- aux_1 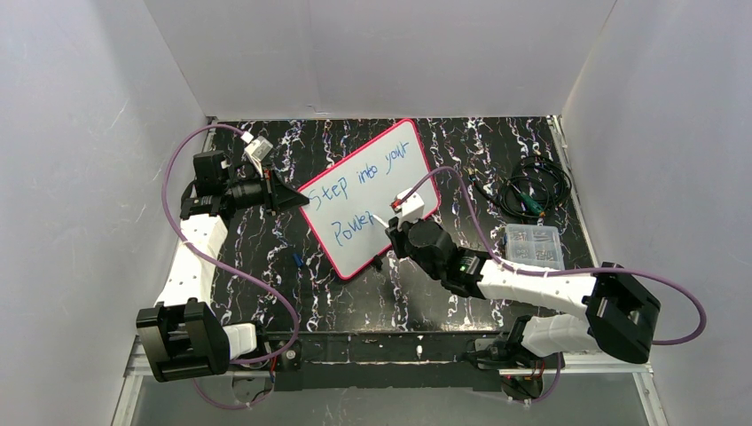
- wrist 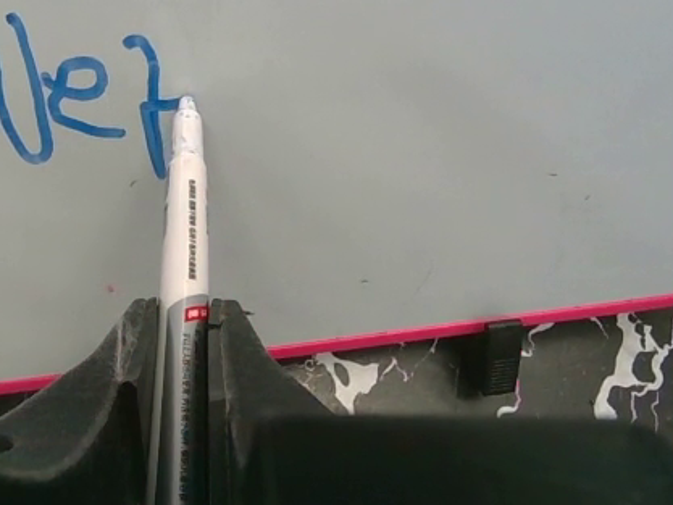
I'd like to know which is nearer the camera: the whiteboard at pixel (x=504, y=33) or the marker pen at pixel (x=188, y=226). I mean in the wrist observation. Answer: The marker pen, I think.
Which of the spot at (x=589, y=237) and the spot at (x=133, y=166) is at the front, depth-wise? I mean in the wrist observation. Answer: The closer one is the spot at (x=133, y=166).
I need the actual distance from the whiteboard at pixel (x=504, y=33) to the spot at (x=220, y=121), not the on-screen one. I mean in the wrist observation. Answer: roughly 8.1 centimeters
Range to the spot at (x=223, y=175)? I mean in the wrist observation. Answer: The camera is 20.4 centimeters from the spot at (x=223, y=175).
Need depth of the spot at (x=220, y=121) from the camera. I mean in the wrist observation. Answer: It's about 19.3 centimeters away.
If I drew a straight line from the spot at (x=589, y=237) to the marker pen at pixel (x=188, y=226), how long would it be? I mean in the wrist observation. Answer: approx 15.5 centimeters
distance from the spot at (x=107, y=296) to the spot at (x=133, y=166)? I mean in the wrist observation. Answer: Straight line: 4.8 centimeters.
